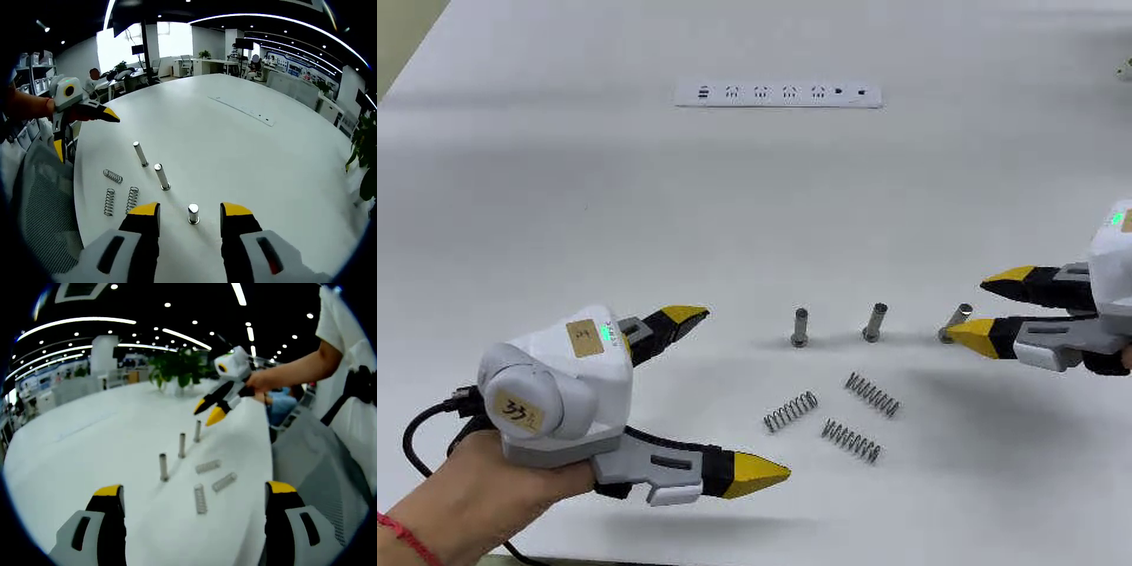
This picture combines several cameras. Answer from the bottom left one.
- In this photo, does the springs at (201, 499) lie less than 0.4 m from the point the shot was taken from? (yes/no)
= Yes.
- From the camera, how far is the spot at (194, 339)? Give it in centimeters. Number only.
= 470.6
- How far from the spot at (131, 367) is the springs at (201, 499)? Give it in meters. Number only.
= 5.907
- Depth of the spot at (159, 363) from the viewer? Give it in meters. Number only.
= 0.687
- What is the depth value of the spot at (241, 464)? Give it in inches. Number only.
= 10.4
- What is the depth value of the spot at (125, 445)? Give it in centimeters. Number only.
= 28.2
